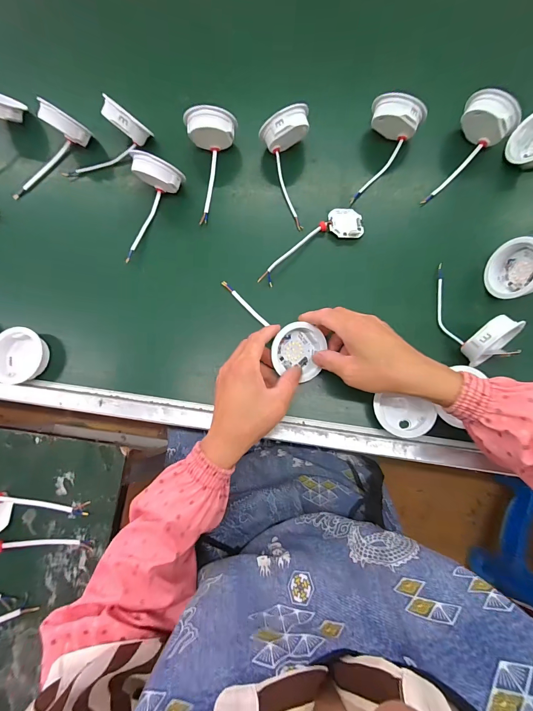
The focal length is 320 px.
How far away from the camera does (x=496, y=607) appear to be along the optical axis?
216 millimetres

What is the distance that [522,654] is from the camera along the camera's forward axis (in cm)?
18.6

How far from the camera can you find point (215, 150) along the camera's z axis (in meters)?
0.472

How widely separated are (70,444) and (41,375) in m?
0.101

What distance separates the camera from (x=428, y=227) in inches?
17.66

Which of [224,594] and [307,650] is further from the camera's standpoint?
[224,594]

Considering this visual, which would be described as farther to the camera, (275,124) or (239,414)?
(275,124)

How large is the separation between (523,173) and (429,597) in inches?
21.55

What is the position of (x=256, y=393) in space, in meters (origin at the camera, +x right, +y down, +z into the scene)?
(-0.010, 0.038, 0.327)

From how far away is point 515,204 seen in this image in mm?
450

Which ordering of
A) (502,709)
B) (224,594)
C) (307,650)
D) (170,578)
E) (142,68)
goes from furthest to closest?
(142,68) > (170,578) > (224,594) > (307,650) > (502,709)

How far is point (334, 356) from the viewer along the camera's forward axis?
1.141 feet

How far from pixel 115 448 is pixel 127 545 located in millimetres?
142

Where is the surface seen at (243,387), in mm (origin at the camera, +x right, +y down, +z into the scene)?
(-24, 32, 326)

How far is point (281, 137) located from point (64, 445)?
50.8 centimetres

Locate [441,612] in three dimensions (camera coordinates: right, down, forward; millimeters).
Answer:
(120, 177, 221)

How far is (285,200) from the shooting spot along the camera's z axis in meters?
0.456

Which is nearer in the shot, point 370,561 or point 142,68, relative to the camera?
point 370,561

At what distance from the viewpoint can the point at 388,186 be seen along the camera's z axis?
457 mm

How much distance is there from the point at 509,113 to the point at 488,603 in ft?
1.740

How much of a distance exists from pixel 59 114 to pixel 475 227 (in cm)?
59.3

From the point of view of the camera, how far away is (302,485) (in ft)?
1.480

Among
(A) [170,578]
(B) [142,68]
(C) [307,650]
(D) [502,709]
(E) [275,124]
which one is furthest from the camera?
(B) [142,68]
